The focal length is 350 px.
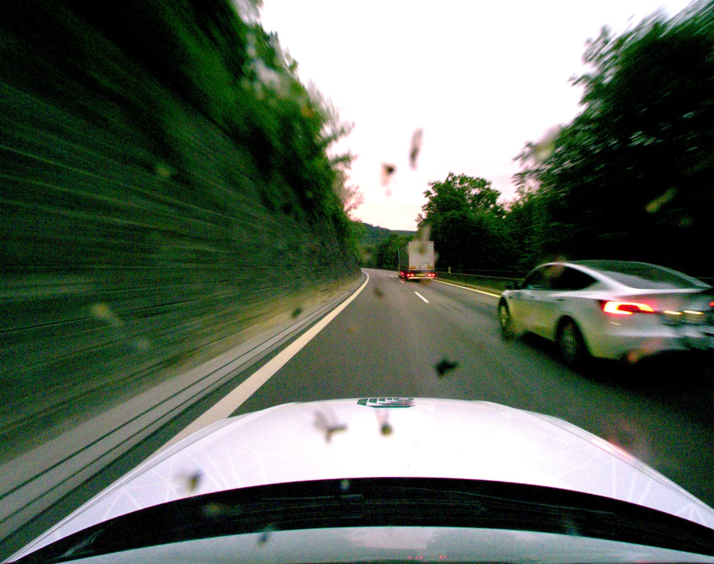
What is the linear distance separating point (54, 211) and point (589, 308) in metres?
6.39

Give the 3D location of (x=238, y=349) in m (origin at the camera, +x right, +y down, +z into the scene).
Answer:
(-2.13, 1.20, 6.61)

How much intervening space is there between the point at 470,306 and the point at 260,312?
7.91 metres

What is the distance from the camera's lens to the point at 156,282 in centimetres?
507

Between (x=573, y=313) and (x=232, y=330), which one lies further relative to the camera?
(x=232, y=330)

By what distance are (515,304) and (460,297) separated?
9376 millimetres

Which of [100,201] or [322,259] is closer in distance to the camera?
[100,201]

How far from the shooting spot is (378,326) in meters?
8.80

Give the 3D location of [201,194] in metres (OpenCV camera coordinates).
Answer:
(-2.99, -1.70, 6.95)

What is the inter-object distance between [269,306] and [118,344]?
4.86 m

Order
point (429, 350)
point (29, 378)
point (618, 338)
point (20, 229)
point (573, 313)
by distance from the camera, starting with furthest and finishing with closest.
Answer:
1. point (429, 350)
2. point (573, 313)
3. point (618, 338)
4. point (20, 229)
5. point (29, 378)

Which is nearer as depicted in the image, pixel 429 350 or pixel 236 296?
pixel 429 350

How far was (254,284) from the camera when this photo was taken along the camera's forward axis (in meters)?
8.34

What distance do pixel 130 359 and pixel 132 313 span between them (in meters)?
0.57

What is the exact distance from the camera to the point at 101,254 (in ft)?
13.9

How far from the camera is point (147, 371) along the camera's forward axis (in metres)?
4.49

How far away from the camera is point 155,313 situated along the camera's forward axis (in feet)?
16.0

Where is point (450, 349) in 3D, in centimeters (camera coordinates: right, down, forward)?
(172, 120, 630)

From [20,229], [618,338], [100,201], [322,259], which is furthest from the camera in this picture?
[322,259]

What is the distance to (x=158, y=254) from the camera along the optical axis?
205 inches

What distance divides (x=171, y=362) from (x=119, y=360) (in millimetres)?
851

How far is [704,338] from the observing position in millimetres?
3341

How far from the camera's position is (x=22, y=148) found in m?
3.61
